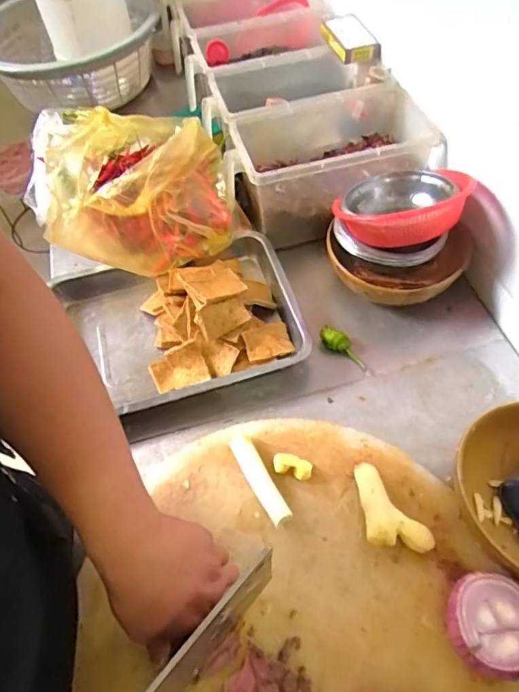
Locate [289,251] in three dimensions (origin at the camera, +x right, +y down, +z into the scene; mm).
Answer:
(47, -149, 784)

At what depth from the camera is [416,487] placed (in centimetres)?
53.9

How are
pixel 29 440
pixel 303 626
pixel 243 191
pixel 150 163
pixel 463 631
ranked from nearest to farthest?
pixel 29 440
pixel 463 631
pixel 303 626
pixel 150 163
pixel 243 191

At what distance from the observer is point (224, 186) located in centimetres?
71.6

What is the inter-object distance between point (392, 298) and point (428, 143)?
8.49 inches

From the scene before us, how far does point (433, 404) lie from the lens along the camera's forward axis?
2.001 ft

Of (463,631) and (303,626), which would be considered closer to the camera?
(463,631)

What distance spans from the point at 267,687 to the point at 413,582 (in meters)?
0.166

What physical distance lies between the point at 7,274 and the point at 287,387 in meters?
0.377

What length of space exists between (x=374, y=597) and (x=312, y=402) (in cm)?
22.8

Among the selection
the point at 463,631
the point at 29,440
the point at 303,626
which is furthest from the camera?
the point at 303,626

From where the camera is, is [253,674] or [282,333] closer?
[253,674]

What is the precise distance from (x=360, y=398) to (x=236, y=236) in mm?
298

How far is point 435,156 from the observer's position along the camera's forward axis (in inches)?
27.10

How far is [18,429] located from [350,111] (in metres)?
0.655

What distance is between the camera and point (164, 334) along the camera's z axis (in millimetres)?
669

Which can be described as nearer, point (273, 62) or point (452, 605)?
point (452, 605)

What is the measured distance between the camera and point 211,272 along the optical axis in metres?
0.677

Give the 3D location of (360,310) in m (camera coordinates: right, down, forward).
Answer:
(0.141, -0.050, 0.695)

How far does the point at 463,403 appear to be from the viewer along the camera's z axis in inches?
23.69

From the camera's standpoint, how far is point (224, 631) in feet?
1.390

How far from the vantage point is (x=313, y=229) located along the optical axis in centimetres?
72.4

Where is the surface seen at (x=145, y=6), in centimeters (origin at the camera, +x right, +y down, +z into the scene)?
(-23.2, -69.1, 101.4)
